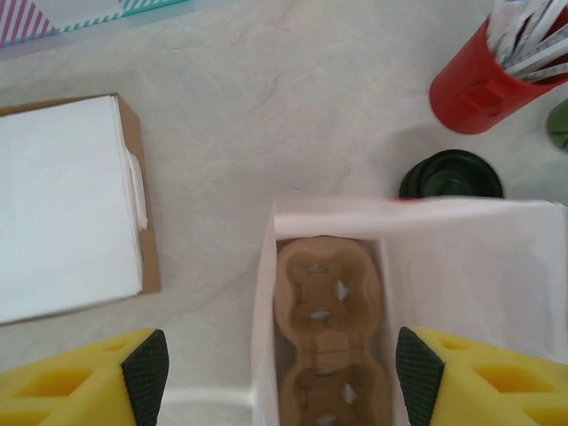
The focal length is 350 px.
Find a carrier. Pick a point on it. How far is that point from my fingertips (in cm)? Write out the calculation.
Where the fingertips would meet: pixel (281, 346), depth ≈ 9.3 cm
Carrier: pixel (327, 303), depth ≈ 37.3 cm
Ahead = object depth - fingertip depth = 37.3 - 9.3 = 28.0 cm
Right of the fingertips ≈ 5.2 cm
Down from the fingertips ≈ 6.0 cm
Straight-line distance = √(ahead² + right² + down²) = √(28.0² + 5.2² + 6.0²) = 29.1 cm
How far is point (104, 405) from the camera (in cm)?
6.2
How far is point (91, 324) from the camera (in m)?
0.369
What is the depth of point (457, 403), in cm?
6.4
